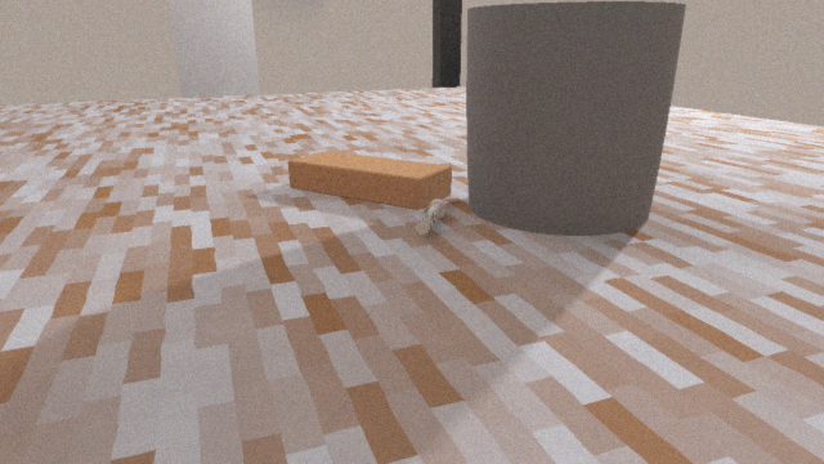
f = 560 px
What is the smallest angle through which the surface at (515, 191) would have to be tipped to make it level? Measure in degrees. 87°
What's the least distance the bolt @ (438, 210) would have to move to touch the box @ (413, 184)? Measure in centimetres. 1.1 cm
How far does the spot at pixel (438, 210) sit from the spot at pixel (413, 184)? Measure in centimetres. 2.7 cm
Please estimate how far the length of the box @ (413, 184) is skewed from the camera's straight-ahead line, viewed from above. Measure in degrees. 58°
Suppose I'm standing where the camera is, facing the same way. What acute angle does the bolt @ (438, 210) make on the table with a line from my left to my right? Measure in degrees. 75°
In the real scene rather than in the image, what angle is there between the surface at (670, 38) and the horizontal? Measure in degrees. 89°
